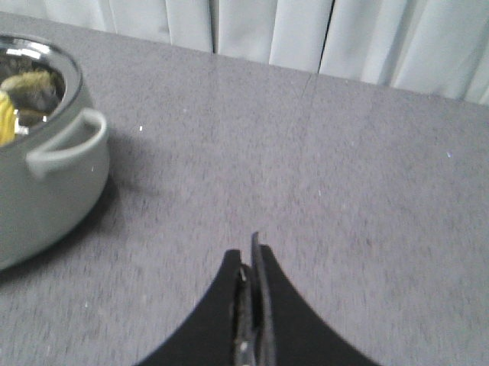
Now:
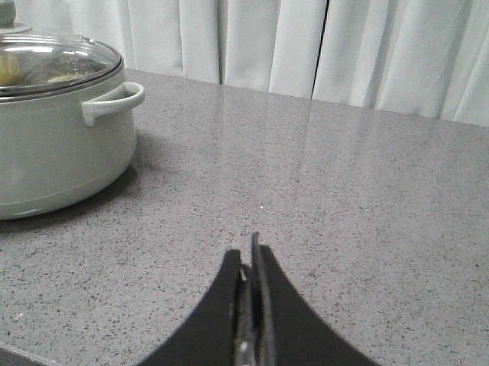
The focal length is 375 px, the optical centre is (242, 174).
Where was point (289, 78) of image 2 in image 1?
[293, 49]
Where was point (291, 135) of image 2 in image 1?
[292, 131]
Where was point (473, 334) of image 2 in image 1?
out of view
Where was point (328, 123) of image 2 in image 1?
[335, 110]
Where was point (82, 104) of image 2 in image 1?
[29, 159]
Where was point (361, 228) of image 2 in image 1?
[368, 276]
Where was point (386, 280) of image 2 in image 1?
[393, 357]
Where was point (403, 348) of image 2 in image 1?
out of view
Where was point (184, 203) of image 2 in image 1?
[166, 245]
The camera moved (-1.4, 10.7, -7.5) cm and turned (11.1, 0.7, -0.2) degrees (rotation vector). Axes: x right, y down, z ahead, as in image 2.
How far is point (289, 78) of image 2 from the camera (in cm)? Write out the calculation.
In image 1: (293, 49)
Lens distortion: small
Corrected for the turn = (293, 49) rotated by (-11.1, -0.7, 0.2) degrees = (287, 126)
Disparity in y = 126 − 78 = 48 px
Pixels from centre = 126 − 174 = -48 px
Depth = (focal length × move down − pixels from centre × move ahead) / disparity = (375 × 10.7 − (-48) × (-7.5)) / 48 = (4012.5 − 360) / 48 = 3652.5 / 48 = 76.1 cm
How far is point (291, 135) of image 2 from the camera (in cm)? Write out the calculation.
In image 1: (292, 131)
Lens distortion: small
Corrected for the turn = (292, 131) rotated by (-11.1, -0.7, 0.2) degrees = (287, 204)
Disparity in y = 204 − 135 = 69 px
Pixels from centre = 204 − 174 = 30 px
Depth = (focal length × move down − pixels from centre × move ahead) / disparity = (375 × 10.7 − 30 × (-7.5)) / 69 = (4012.5 − (-225)) / 69 = 4237.5 / 69 = 61.4 cm
